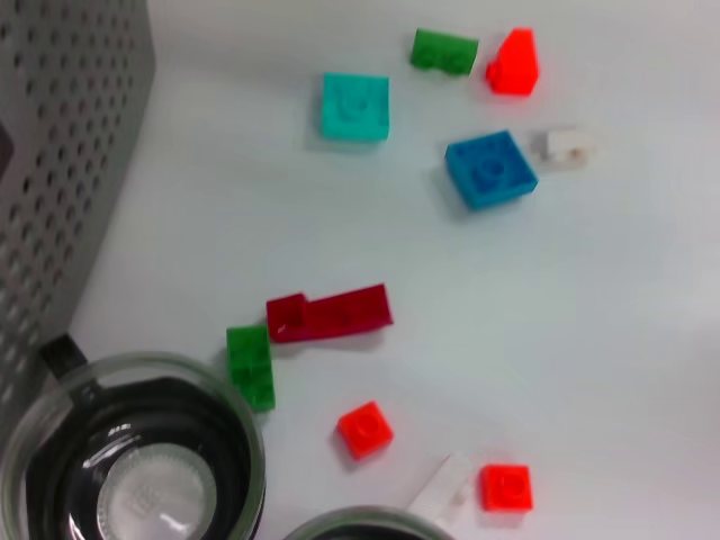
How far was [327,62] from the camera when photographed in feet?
1.133

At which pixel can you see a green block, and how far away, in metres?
(250, 367), 0.256 metres

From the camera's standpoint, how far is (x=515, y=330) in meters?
0.284

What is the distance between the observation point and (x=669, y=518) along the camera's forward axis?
0.831 feet

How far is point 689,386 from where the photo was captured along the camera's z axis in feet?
0.913

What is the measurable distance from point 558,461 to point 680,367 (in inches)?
2.71

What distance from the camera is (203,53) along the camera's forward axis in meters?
0.341

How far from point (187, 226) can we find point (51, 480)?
116mm

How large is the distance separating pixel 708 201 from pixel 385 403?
0.608 feet

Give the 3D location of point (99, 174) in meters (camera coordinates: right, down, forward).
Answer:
(-0.095, -0.037, 0.258)

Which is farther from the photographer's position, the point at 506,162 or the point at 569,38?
the point at 569,38

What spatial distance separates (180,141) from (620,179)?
0.206m

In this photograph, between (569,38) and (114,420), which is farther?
(569,38)

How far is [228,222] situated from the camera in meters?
0.296

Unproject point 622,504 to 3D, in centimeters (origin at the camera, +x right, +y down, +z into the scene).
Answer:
(9.9, 8.5, 25.4)

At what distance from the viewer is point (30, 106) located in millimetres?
198

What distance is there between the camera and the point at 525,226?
0.309 meters
